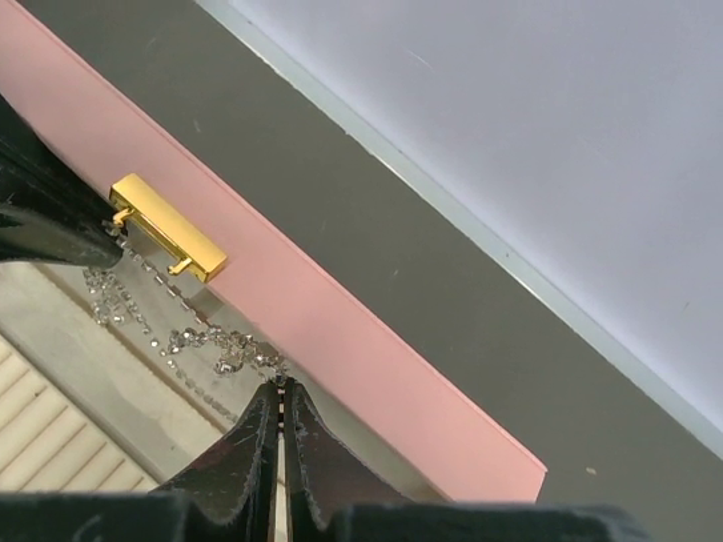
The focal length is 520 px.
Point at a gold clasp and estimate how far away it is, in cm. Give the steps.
Position in the image: (139, 203)
Opposite edges: (112, 186), (212, 276)
Apparent size = √((212 − 112)² + (276 − 186)²) = 135 px
Real size ≈ 3.2 cm
Depth = focal length × real size ÷ apparent size = 520 × 3.2 ÷ 135 = 12.3 cm
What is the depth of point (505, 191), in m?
0.431
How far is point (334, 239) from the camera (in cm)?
41.7
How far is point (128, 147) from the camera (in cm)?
13.3
